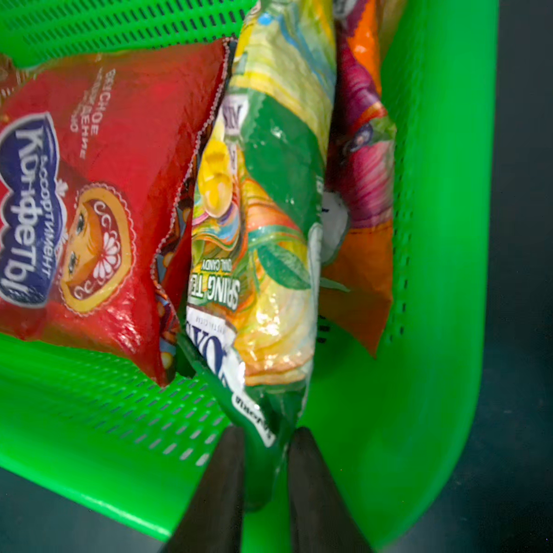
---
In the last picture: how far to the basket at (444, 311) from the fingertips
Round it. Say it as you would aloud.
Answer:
seven centimetres
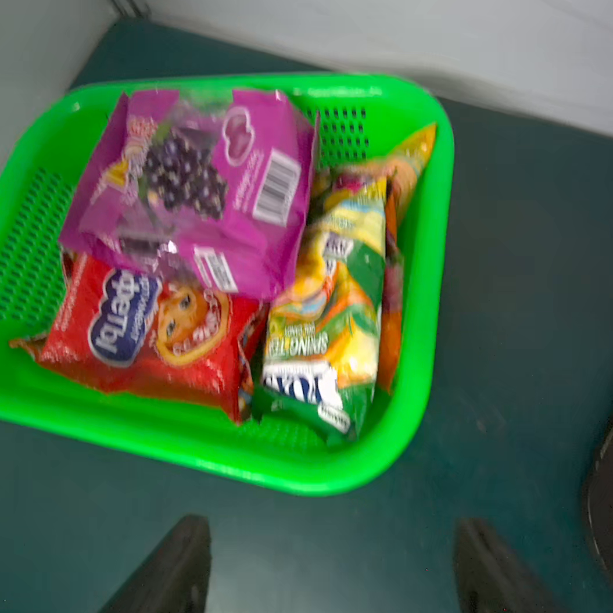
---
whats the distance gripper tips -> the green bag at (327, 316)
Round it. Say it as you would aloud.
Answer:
sixteen centimetres
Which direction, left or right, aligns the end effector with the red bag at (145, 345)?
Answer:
left
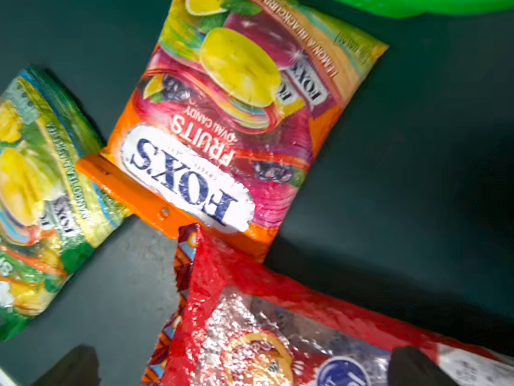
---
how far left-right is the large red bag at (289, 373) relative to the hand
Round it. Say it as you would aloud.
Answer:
right three centimetres
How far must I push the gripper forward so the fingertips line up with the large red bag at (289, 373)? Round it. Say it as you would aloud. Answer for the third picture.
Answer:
four centimetres
